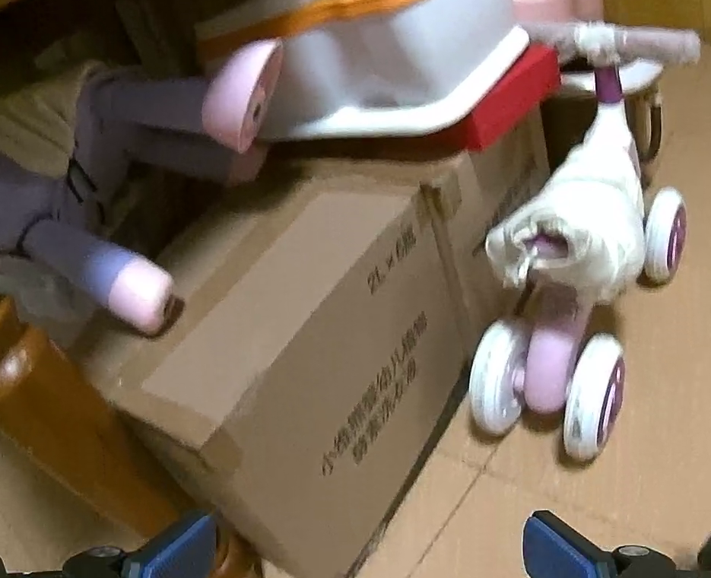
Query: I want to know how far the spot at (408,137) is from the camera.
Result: 0.635 m.
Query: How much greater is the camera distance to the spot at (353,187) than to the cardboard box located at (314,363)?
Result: 0.136 m.
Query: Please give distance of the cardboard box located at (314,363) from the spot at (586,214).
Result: 0.318 m.
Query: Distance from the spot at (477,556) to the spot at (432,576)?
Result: 0.055 m.
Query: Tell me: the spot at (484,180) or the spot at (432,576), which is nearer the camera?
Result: The spot at (432,576).
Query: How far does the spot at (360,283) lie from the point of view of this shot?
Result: 0.523 m.
